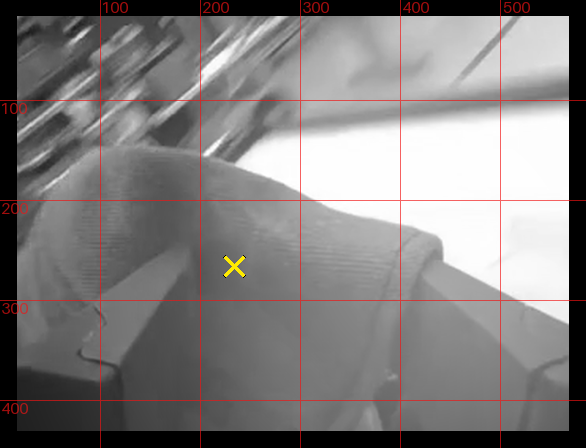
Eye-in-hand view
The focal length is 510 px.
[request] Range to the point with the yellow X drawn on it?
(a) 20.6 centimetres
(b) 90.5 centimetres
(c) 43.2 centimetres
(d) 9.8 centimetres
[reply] (d) 9.8 centimetres
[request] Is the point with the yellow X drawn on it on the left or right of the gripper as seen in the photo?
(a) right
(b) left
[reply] (b) left
